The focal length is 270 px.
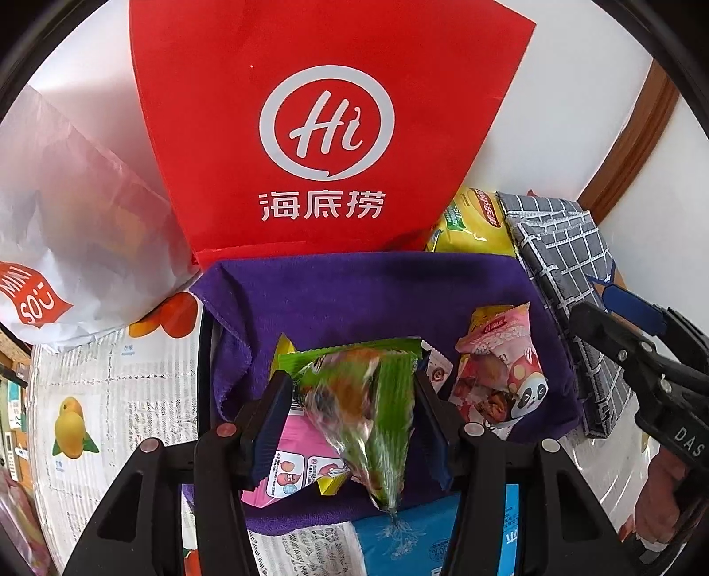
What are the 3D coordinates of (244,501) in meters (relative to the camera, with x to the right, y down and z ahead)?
(-0.059, 0.109, 0.117)

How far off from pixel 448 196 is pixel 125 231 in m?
0.263

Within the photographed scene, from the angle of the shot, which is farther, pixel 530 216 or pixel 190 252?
pixel 530 216

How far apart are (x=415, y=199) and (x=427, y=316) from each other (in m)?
0.111

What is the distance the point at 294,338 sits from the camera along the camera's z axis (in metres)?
0.227

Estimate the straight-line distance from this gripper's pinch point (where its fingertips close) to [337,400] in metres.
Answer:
0.028

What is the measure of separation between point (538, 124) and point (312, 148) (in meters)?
0.342

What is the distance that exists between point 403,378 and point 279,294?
0.171m

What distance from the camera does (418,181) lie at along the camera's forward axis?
18.6cm

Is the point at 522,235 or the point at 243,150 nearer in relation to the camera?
the point at 243,150

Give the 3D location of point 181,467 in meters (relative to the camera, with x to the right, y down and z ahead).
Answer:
(-0.052, 0.049, 0.062)

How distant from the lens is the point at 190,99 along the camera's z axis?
0.096m

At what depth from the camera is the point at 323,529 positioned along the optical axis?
15.1 cm

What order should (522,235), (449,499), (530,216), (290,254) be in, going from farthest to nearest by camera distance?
(530,216)
(522,235)
(290,254)
(449,499)

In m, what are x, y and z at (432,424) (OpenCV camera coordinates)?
(0.028, 0.039, 0.082)

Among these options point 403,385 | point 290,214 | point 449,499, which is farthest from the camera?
point 290,214

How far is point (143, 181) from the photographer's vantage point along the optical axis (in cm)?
17.7

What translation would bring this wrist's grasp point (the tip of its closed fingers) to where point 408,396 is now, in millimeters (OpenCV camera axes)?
(21, -3, -38)

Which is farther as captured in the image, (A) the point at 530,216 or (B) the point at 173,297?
(A) the point at 530,216

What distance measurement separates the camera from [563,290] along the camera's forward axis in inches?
9.13

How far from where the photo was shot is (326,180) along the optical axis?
0.175 metres

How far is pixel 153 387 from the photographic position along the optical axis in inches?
7.26

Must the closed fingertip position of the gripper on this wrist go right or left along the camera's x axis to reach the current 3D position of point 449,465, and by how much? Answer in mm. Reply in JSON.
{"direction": "right", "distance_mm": 30}

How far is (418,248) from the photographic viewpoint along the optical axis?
0.857ft

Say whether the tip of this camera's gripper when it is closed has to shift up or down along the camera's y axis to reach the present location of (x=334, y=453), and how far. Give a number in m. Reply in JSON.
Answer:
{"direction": "down", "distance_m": 0.044}

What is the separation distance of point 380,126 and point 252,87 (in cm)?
8.2

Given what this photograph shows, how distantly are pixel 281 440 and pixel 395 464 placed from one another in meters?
0.073
